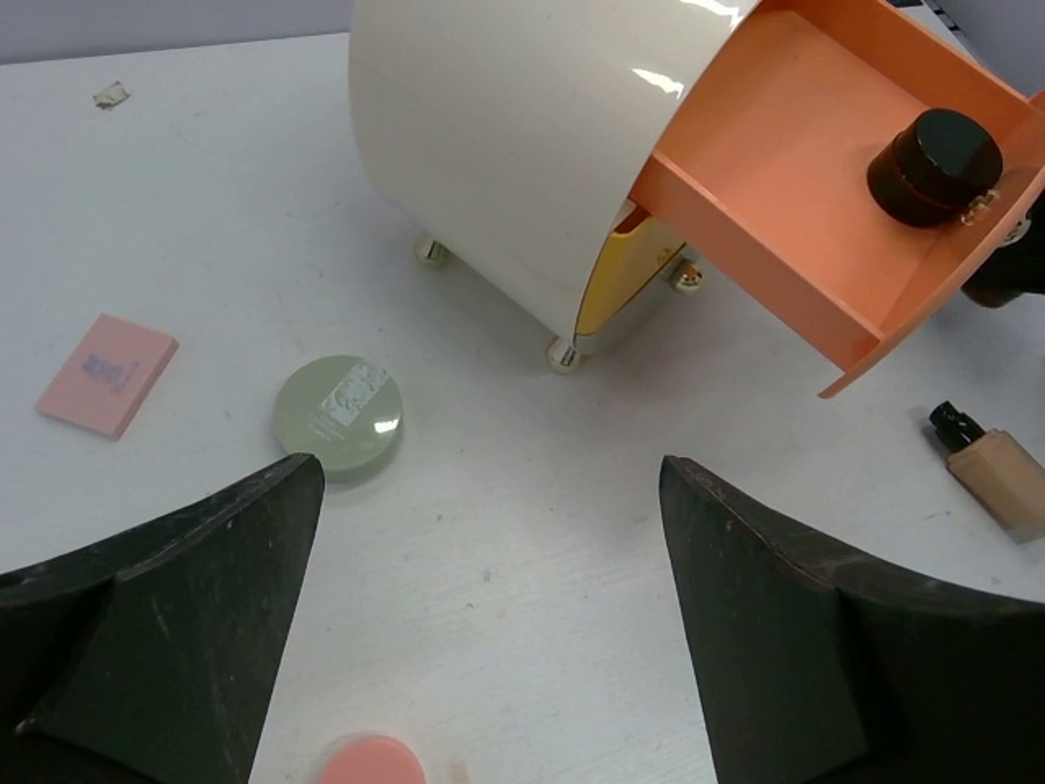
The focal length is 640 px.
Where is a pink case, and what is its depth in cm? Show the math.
Pixel: (103, 383)
Endpoints: (76, 423), (139, 326)
Size in the image = √((139 - 76)² + (423 - 326)²) = 116 px
Actual size ≈ 7.2 cm
Distance = focal length · actual size / size in the image = 640 · 7.2 / 116 = 39.7 cm
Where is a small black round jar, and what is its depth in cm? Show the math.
Pixel: (944, 162)
Endpoints: (901, 133), (968, 206)
Size in the image = √((968 - 901)² + (206 - 133)²) = 99 px
Actual size ≈ 4.5 cm
Distance = focal length · actual size / size in the image = 640 · 4.5 / 99 = 29.1 cm
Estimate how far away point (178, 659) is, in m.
0.09
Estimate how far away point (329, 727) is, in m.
0.34
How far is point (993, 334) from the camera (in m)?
0.50
